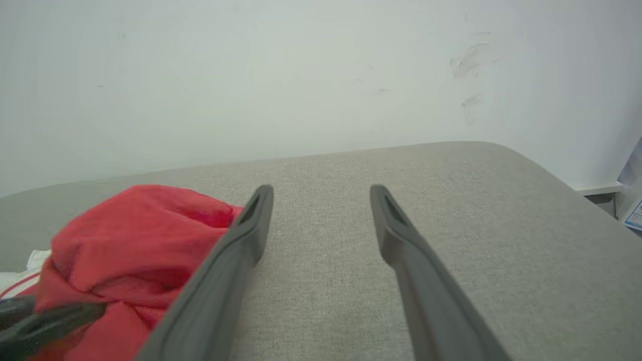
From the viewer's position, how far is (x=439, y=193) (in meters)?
0.313

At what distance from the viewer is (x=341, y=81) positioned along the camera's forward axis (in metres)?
0.545

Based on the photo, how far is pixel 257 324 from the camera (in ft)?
0.641

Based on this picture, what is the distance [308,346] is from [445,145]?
41.4 cm

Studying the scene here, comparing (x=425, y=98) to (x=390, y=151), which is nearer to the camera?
(x=390, y=151)

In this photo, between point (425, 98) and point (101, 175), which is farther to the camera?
point (101, 175)

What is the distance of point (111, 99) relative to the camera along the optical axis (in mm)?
560

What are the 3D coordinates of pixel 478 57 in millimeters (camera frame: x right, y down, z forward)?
(346, -261, 521)

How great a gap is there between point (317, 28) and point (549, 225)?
1.632 ft

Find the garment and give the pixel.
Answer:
(125,231)

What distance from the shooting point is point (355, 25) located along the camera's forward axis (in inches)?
19.31

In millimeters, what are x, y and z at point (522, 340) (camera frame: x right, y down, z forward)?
(147, 119, 168)

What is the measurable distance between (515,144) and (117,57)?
97.3cm

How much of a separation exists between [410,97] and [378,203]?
21.33 inches

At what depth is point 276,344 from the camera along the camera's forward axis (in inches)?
7.20

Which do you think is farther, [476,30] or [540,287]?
[476,30]

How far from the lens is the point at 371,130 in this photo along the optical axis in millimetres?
605

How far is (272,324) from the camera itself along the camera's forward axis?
0.194 m
